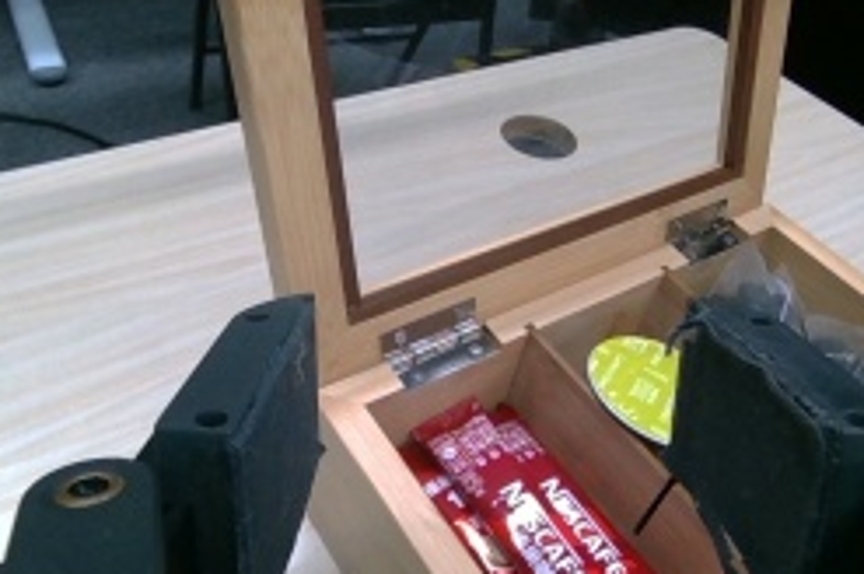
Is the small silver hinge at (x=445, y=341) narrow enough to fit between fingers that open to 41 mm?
yes
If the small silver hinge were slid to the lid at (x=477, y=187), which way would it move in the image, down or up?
up
